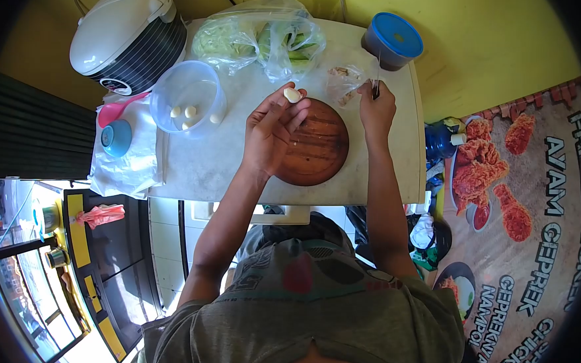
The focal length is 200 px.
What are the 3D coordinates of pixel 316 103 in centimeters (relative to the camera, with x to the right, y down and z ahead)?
(5.7, -16.7, 41.1)

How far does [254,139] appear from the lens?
0.929ft

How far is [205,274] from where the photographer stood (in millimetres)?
312

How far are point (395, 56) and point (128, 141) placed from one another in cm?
71.9

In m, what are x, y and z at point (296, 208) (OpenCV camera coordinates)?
(0.015, 0.061, 0.465)

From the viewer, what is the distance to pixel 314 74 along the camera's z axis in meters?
0.41

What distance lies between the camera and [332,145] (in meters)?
0.41

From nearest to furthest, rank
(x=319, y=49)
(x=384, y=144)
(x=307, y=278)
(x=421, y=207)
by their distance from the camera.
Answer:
(x=307, y=278) → (x=384, y=144) → (x=319, y=49) → (x=421, y=207)

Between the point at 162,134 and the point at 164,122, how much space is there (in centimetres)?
3.6

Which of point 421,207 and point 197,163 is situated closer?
point 197,163

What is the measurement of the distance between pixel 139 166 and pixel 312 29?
510mm

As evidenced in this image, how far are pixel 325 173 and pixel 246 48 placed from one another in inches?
12.56

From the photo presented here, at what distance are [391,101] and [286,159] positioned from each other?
232mm

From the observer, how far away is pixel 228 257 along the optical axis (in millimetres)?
352

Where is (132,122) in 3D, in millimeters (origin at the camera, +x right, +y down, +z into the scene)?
(-400, -144, 383)

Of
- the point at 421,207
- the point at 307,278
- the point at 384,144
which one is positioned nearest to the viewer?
the point at 307,278

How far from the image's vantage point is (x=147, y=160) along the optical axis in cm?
38.6

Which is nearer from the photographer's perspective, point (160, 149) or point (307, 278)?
point (307, 278)

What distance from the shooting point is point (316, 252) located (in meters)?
0.33

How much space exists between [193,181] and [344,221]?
1.15 meters

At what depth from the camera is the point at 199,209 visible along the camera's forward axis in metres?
0.44

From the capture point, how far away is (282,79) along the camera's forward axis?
0.35 meters

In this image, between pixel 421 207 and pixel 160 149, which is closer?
pixel 160 149
